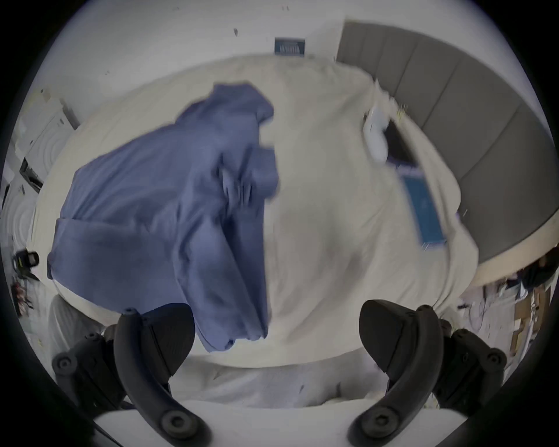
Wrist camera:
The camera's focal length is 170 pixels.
Which is nearer in depth, the spot at pixel <410, 232> or the spot at pixel <376, 123>? The spot at pixel <410, 232>.
Is the spot at pixel <322, 107> nearer the camera than the spot at pixel <195, 138>, or is it the reverse? The spot at pixel <195, 138>.
What distance separates the spot at pixel <386, 96> from the camera? In millimeters, please. Roughly 332 mm.
Would you say the spot at pixel <141, 175> sits under 93 mm away from the camera? No.
Distance from the spot at pixel <141, 175> to the spot at pixel <376, 123>? In millimeters, please. Roughly 447 mm.
